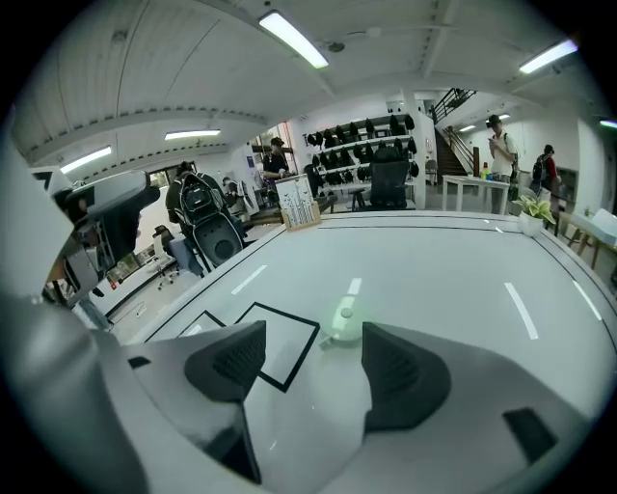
Between the surface at (x=418, y=248) and the surface at (x=417, y=280), which is at greater depth?
=> When the surface at (x=418, y=248) and the surface at (x=417, y=280) are compared by camera distance, the farther is the surface at (x=418, y=248).
Could you estimate how far the surface at (x=254, y=129) is from the camera (centimeters)?
=> Looking through the camera, the surface at (x=254, y=129) is about 325 cm away.
Does the surface at (x=407, y=131) appear deeper in the image than the surface at (x=340, y=142)?
=> No
Estimate how far the surface at (x=417, y=280) lies from the surface at (x=418, y=248) in the physical scene. Use centimeters.
=> The real-world distance between the surface at (x=418, y=248) and the surface at (x=417, y=280) is approximately 8 cm.
Let me know the depth of the surface at (x=355, y=193). Use centimeters.
=> From the lens, the surface at (x=355, y=193) is about 172 cm away.
how far away is the surface at (x=247, y=254) from the camera in this shot
Use centimeters.
=> The distance from the camera to the surface at (x=247, y=254) comes out to 33 cm.
The surface at (x=247, y=254) is how far from the surface at (x=340, y=142) (centimeters)?
=> The surface at (x=247, y=254) lies at a distance from the surface at (x=340, y=142) of about 308 cm.
